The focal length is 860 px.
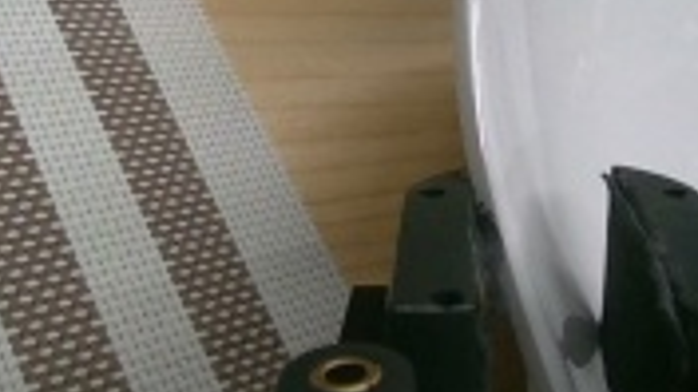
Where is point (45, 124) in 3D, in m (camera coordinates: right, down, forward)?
(-0.044, -0.010, 0.132)

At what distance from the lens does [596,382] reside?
9.2 centimetres

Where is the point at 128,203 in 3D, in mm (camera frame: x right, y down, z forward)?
(-31, 1, 131)

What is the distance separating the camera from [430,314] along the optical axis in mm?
74

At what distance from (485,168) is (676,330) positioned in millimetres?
30

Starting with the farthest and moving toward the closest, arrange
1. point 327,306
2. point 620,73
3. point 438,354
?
point 620,73, point 327,306, point 438,354

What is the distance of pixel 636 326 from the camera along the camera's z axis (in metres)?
0.08

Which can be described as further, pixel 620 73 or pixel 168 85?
pixel 620 73

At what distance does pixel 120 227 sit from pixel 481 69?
59mm

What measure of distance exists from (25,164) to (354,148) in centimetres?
5.4

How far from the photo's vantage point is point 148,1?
15.5 cm

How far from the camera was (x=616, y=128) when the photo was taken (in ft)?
0.53

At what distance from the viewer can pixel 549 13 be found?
157 millimetres

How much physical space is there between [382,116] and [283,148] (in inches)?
0.92

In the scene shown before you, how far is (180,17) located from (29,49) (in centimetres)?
2.7

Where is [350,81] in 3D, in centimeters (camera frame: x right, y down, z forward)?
(0.1, -2.2, 16.5)

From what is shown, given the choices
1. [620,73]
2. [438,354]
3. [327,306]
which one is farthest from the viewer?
[620,73]

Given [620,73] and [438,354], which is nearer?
[438,354]

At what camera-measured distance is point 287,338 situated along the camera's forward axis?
0.423 feet

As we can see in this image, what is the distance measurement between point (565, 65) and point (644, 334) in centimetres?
8.7

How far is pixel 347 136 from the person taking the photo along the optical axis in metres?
0.16

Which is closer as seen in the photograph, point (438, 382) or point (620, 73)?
point (438, 382)

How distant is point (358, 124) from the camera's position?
15.9cm
